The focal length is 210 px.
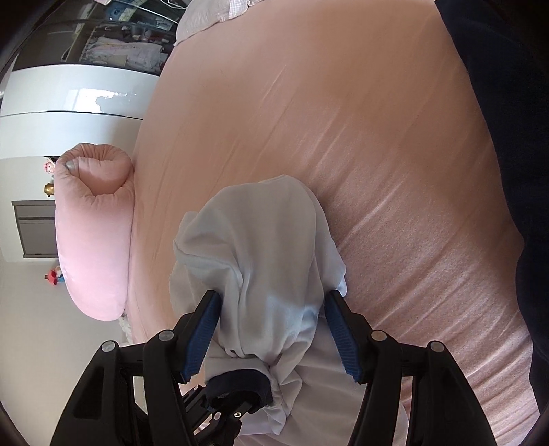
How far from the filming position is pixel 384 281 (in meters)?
0.11

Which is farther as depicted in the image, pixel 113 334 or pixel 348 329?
pixel 113 334

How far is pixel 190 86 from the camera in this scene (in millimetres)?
330

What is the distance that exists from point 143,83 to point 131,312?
1.61m

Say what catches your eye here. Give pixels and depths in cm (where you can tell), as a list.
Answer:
- white garment (268, 274): 11.2 cm
- pink bolster pillow (93, 240): 59.1 cm
- navy band (240, 384)
- white cabinet (69, 103)

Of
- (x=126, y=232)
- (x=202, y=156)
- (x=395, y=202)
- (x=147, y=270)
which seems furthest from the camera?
(x=126, y=232)

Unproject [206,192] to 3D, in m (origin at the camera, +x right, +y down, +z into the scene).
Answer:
(-0.084, -0.055, 0.246)

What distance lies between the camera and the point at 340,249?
12.7 centimetres

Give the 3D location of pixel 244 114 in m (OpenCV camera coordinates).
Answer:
(-0.032, -0.131, 0.197)

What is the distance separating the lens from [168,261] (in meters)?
0.35

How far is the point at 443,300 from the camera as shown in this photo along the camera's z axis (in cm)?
8.2

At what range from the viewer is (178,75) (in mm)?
422

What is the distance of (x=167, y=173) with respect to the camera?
366mm

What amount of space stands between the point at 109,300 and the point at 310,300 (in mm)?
1094

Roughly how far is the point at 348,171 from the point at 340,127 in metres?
0.03

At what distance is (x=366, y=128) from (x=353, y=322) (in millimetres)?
112

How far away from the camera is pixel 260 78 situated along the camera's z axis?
18.1cm

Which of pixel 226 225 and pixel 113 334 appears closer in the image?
pixel 226 225
